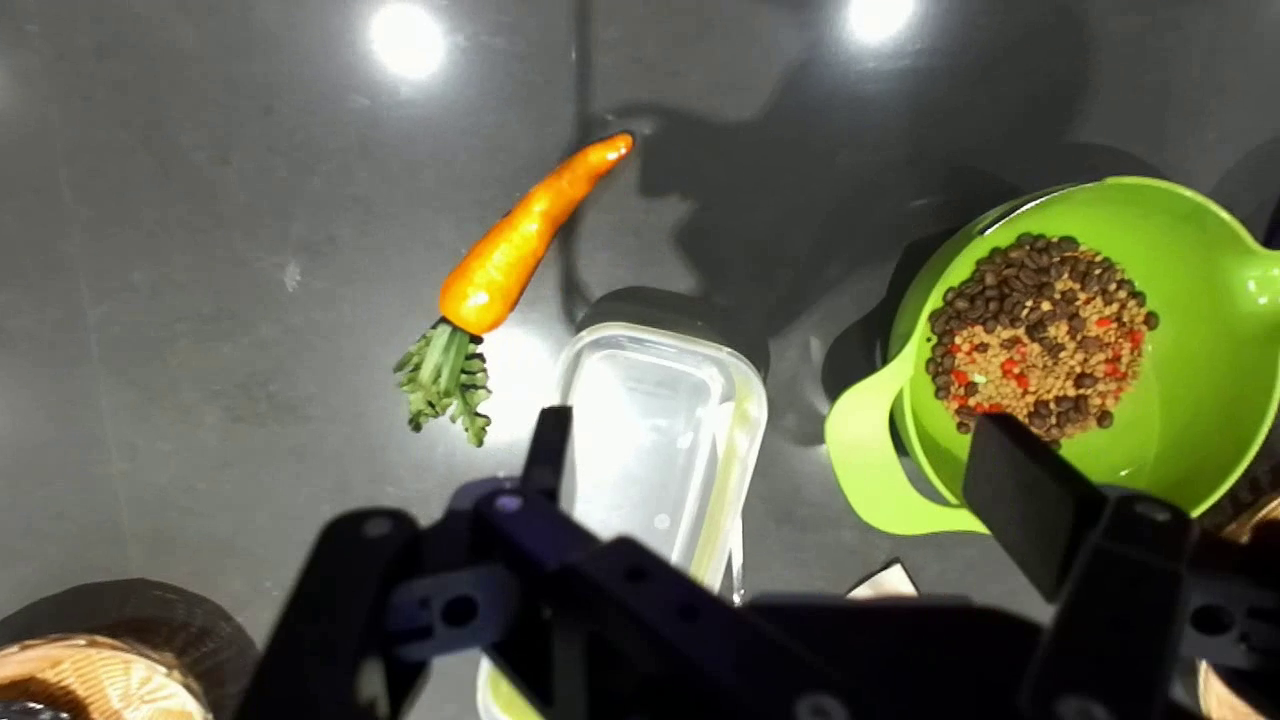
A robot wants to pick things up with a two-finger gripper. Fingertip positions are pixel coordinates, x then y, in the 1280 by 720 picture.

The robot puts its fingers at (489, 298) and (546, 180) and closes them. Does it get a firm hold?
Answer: No

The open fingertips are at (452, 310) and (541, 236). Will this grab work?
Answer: No

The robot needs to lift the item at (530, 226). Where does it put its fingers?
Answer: [[445, 252], [540, 302]]

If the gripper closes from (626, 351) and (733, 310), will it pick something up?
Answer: No

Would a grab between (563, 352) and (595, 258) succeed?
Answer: No

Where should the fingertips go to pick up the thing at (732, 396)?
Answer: [[667, 437], [744, 334]]

